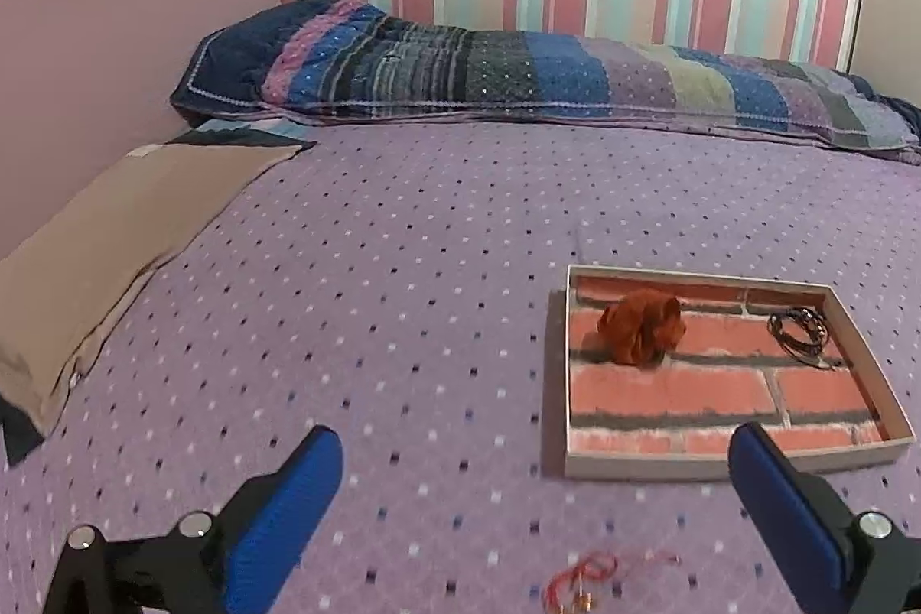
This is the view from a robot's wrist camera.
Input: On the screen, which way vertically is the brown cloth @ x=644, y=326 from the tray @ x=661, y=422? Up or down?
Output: Up
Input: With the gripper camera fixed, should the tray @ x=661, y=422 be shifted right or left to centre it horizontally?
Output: Left
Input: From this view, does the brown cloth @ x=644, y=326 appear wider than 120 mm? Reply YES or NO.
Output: NO
